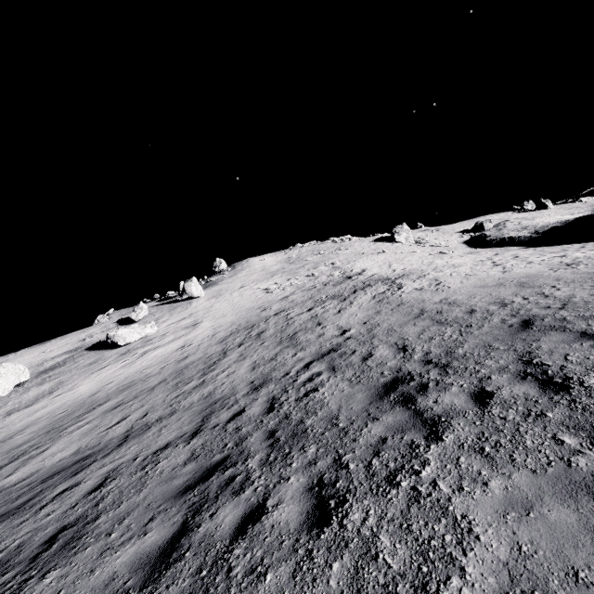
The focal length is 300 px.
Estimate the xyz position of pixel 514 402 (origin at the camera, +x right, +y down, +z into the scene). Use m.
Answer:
(3.39, 1.64, 4.63)

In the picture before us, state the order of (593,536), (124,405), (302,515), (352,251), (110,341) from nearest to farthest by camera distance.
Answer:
(593,536) < (302,515) < (124,405) < (110,341) < (352,251)

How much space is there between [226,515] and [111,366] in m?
19.0

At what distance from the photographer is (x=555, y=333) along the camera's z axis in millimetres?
6527

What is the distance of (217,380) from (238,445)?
18.5 ft

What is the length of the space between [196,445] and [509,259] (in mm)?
23369

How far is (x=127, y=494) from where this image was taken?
594 cm

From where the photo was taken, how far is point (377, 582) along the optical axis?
106 inches

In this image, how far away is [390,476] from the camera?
12.9 feet

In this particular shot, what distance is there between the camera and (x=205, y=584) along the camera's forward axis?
3281 mm

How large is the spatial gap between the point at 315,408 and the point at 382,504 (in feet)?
11.2

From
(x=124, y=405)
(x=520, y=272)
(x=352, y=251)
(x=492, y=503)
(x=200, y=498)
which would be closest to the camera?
(x=492, y=503)

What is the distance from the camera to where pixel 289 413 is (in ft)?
23.4

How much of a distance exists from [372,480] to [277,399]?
14.5 ft

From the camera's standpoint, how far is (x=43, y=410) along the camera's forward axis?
15438mm

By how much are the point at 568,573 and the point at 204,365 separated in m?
13.7

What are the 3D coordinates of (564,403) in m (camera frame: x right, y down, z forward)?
(3.81, 1.51, 4.23)

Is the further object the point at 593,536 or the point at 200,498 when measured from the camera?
the point at 200,498

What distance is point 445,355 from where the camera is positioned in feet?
24.3

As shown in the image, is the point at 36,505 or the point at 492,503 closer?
the point at 492,503

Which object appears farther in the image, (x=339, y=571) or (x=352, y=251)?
(x=352, y=251)

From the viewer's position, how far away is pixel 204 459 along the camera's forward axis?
6.28 m

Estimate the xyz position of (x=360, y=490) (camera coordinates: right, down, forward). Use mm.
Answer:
(829, 2522, 3871)
